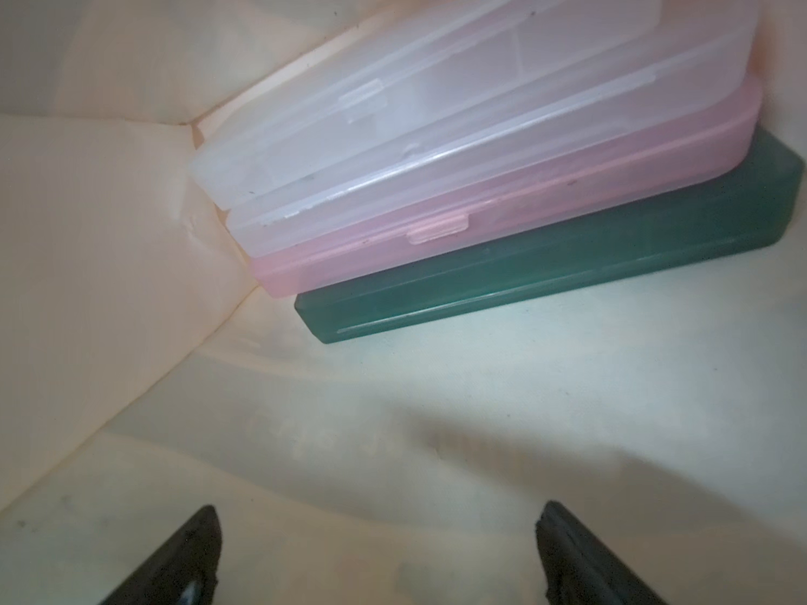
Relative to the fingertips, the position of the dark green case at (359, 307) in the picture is higher.
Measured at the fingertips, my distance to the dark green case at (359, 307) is 121 millimetres.
